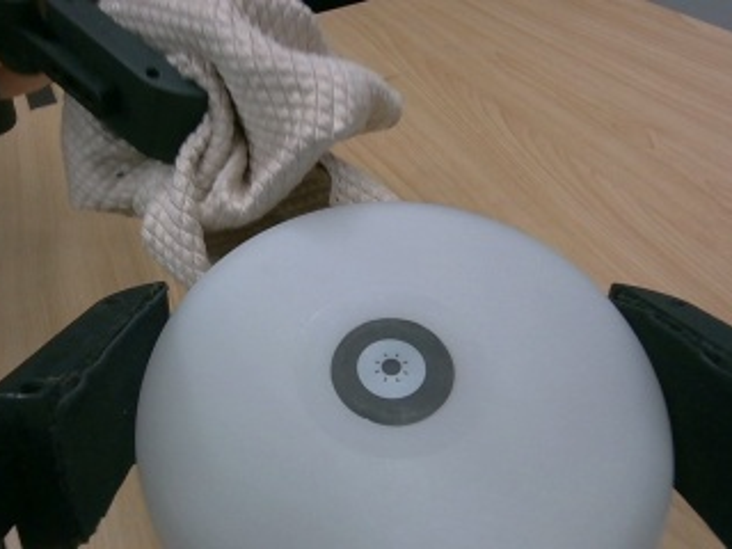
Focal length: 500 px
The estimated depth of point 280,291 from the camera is 77 mm.
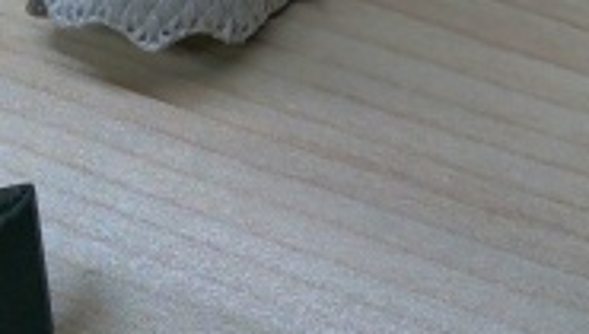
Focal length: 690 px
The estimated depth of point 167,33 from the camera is 107 mm.
